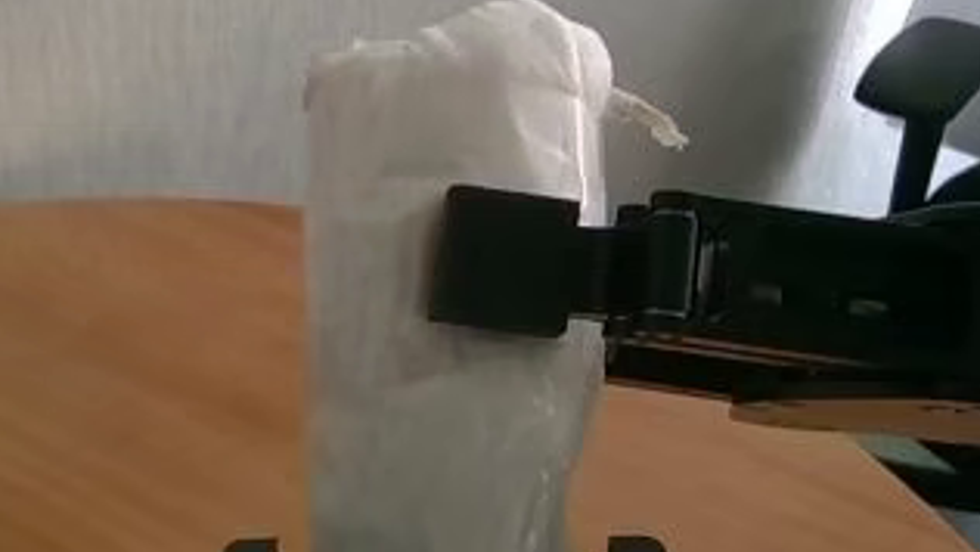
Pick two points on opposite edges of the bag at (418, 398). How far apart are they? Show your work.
Real size: about 3.8 cm
Endpoints: (308, 398), (596, 398)
Size in the image = 596 - 308 = 288 px
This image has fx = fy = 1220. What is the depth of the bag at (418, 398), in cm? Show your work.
Distance = focal length * real size / size in the image = 1220 * 3.8 / 288 = 16.1 cm
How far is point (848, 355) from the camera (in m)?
0.145
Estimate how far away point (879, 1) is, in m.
1.271
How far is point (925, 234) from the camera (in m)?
0.147
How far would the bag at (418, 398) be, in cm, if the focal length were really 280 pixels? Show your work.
Distance = focal length * real size / size in the image = 280 * 3.8 / 288 = 3.7 cm
